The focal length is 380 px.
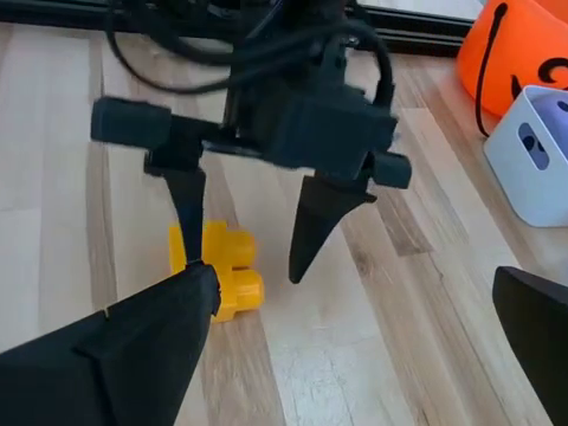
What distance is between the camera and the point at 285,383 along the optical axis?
0.26 m

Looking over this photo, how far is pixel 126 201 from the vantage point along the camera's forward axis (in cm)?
30.2

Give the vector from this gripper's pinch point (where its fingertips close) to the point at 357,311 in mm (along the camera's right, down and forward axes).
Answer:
(36, 58, 187)

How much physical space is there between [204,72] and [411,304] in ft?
0.98

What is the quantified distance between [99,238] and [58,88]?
0.497 ft

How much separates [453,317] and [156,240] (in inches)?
9.61

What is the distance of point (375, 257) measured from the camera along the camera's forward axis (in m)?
0.33

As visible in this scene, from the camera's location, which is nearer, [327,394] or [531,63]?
[327,394]

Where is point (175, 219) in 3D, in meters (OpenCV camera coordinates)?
(-0.081, 0.005, 0.303)

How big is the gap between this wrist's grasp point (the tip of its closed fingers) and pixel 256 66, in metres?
0.13

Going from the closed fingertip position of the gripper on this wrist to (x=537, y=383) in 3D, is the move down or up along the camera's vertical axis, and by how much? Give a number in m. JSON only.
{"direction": "down", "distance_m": 0.021}

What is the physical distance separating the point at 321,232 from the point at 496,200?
259 millimetres

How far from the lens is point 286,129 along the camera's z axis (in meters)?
0.16

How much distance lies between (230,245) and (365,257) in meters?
0.12

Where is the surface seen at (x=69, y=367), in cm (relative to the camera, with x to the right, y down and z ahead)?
(-3.0, 2.2, 5.8)

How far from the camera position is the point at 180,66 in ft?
1.30

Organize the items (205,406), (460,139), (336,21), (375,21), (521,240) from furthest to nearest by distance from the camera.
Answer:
1. (375,21)
2. (460,139)
3. (521,240)
4. (205,406)
5. (336,21)

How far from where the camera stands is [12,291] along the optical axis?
0.827 ft

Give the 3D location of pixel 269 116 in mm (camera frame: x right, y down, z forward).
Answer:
(-6, -43, 173)

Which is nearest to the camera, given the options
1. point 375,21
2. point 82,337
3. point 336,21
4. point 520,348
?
point 82,337

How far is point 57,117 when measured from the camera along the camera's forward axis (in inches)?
12.94

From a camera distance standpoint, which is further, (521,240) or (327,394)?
(521,240)

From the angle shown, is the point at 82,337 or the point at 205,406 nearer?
the point at 82,337

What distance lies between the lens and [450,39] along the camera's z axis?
536 millimetres

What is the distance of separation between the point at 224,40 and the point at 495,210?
345 millimetres

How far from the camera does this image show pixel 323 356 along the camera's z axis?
0.27m

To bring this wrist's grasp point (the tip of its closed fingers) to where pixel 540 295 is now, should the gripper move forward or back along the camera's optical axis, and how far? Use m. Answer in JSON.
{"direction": "back", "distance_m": 0.025}
